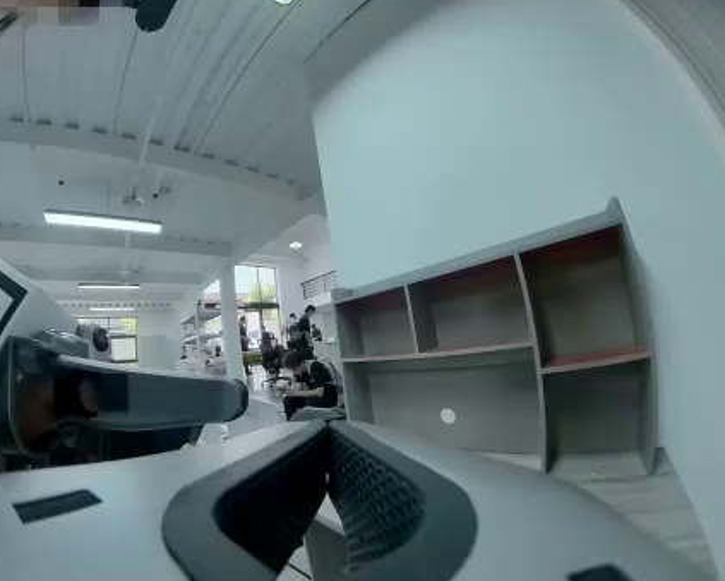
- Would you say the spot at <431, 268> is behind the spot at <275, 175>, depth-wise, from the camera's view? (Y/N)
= N
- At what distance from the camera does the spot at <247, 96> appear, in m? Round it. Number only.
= 1.5
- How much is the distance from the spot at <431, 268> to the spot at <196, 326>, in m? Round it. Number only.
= 4.3
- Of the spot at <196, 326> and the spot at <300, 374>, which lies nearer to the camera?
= spot at <300, 374>
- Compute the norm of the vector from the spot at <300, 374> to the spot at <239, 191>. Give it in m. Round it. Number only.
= 2.2
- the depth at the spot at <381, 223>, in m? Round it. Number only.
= 1.0
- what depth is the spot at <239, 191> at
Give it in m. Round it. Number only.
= 2.6
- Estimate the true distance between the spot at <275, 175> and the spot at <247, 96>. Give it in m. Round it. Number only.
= 1.0
